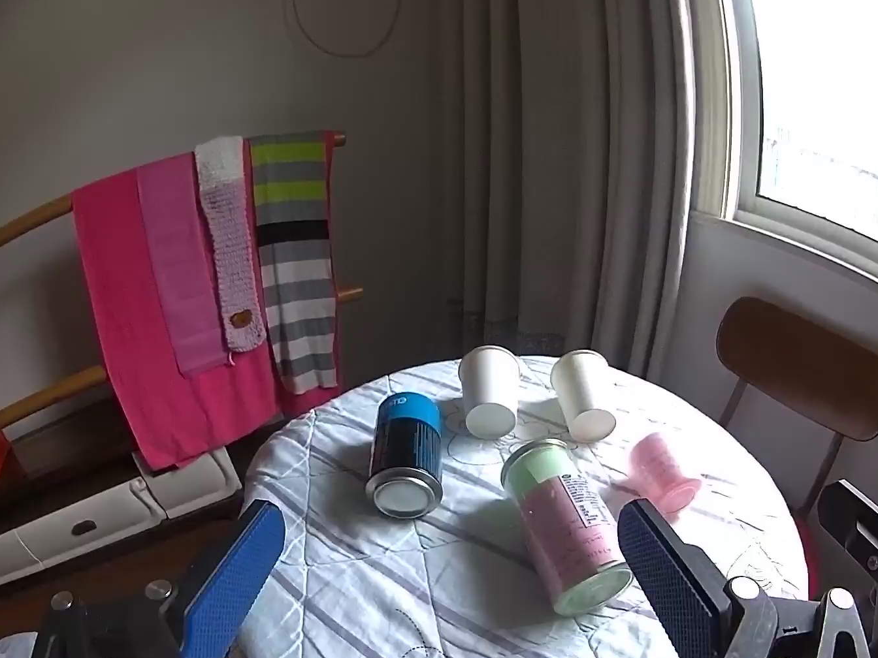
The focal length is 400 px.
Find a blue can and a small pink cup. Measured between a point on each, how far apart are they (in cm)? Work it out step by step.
Blue can: at (404, 485), depth ≈ 30.4 cm
Small pink cup: at (654, 474), depth ≈ 30.4 cm
Difference in the image plane ≈ 20.9 cm
Depth difference = 30.4 - 30.4 = 0.0 cm
Total distance = sqrt(difference in the image plane^2 + depth difference^2) = sqrt(20.9^2 + 0.0^2) = 20.9 cm
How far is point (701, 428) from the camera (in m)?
0.419
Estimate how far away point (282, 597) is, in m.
0.252
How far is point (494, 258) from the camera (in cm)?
117.3
